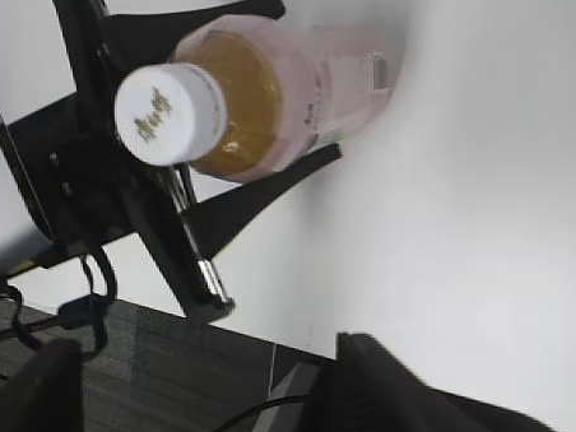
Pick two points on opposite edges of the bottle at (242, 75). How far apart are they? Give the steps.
Physical span ≈ 5.7 cm
Edges: (215, 20), (286, 165)
Apparent span = √((286 − 215)² + (165 − 20)²) = 161 px
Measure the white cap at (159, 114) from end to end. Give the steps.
Physical span ≈ 3.4 cm
Edges: (115, 114), (226, 114)
Apparent span = 226 − 115 = 111 px
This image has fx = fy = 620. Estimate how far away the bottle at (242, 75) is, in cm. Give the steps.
Distance = focal length × physical span ÷ apparent span = 620 × 5.7 ÷ 161 = 22.0 cm
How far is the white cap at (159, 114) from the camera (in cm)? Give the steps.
Distance = focal length × physical span ÷ apparent span = 620 × 3.4 ÷ 111 = 19.0 cm
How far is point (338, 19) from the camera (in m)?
0.38
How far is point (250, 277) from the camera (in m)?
0.43
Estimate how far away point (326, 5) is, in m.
0.39
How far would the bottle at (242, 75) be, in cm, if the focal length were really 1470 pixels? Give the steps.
Distance = focal length × physical span ÷ apparent span = 1470 × 5.7 ÷ 161 = 52.0 cm
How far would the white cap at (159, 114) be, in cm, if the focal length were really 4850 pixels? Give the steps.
Distance = focal length × physical span ÷ apparent span = 4850 × 3.4 ÷ 111 = 148.6 cm
